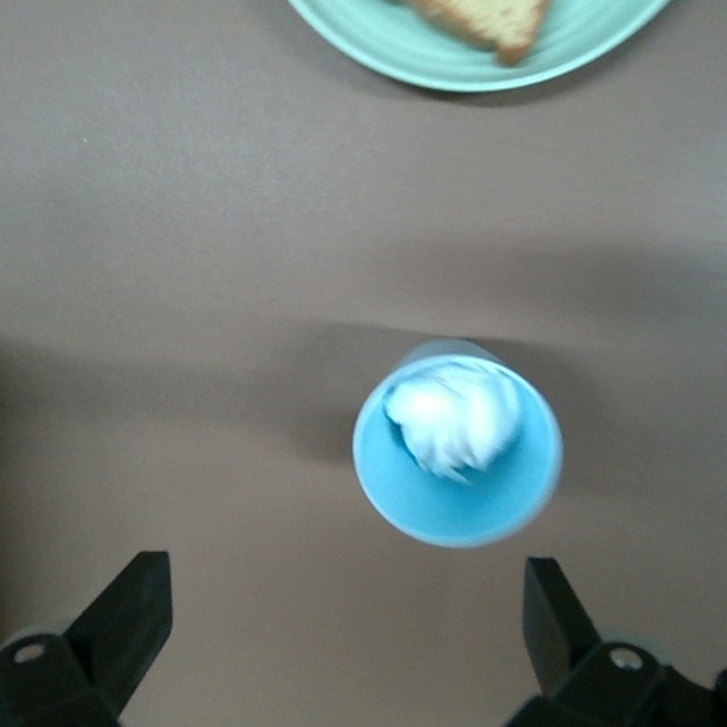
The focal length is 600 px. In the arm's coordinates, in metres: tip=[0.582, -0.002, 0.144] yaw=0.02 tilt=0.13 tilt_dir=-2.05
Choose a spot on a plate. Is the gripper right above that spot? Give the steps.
Plate: pixel (592, 17)
Where the gripper would land: (376, 463)
Gap right in the picture ≈ 0.092 m
Gap up in the picture ≈ 0.184 m
Picture right, in the arm's axes = (cos(yaw), sin(yaw)) = (cos(0.02), sin(0.02)) = (1.000, 0.020)
Picture up, in the arm's axes = (-sin(yaw), cos(yaw)) = (-0.020, 1.000)
Move = gap right × picture right + gap up × picture up = 0.092 × (1.000, 0.020) + 0.184 × (-0.020, 1.000) = (0.088, 0.186) m
New position = tip + move = (0.582, -0.002) + (0.088, 0.186) = (0.670, 0.184) m
Distance to move = √(0.088² + 0.186²) = 0.206 m
Lined up (within 0.02 m)? 0.206 ≥ 0.02, so no
